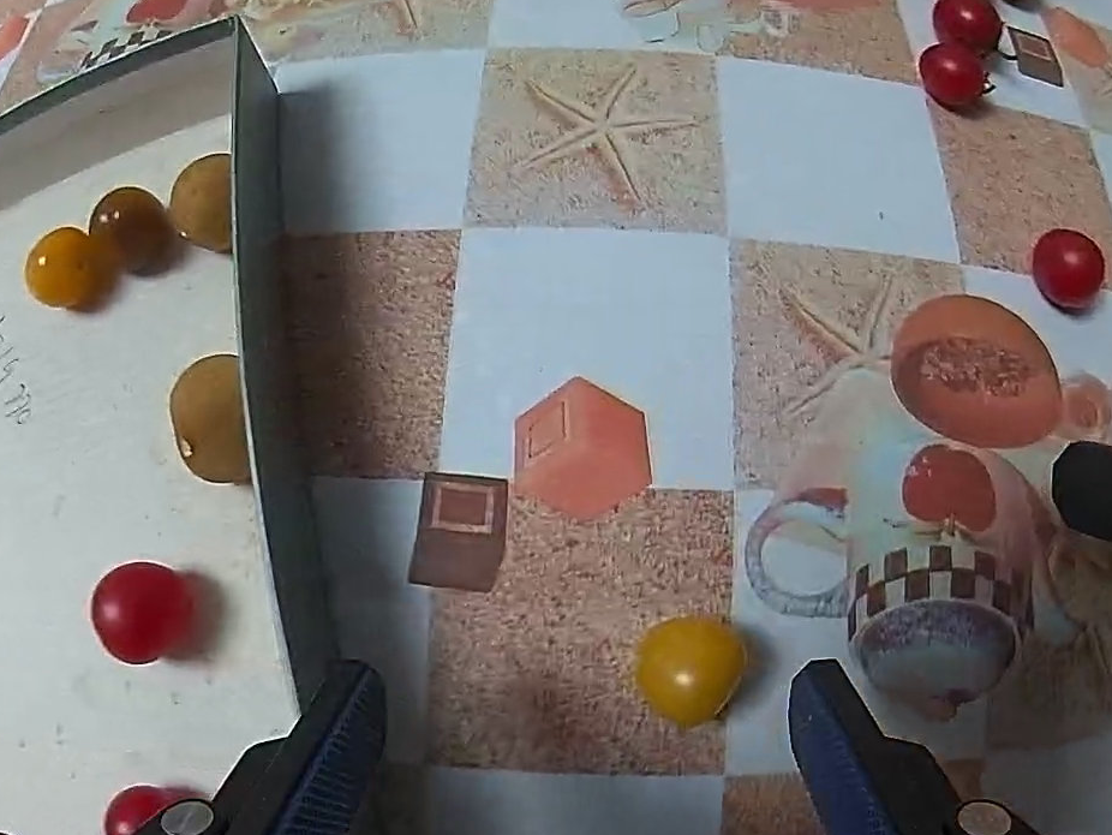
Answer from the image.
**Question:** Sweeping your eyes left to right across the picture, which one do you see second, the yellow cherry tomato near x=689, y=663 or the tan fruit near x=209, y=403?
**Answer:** The yellow cherry tomato.

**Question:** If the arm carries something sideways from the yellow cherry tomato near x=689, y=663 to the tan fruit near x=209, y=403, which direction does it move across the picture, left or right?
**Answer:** Left.

